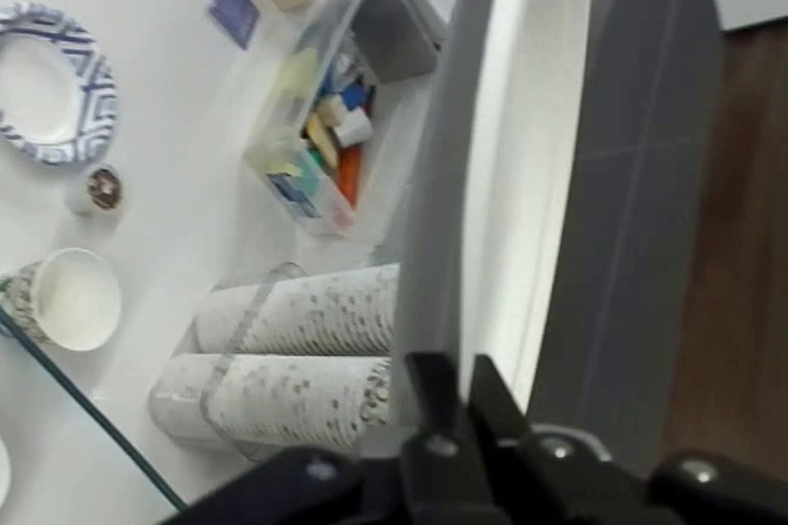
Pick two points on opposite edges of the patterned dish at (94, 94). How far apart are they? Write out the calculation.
Real size ≈ 16.0 cm
Edges: (7, 7), (87, 166)
Apparent size = √((87 - 7)² + (166 - 7)²) = 178 px
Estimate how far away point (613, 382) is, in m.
0.791
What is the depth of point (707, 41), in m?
1.005
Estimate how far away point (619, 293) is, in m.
0.849
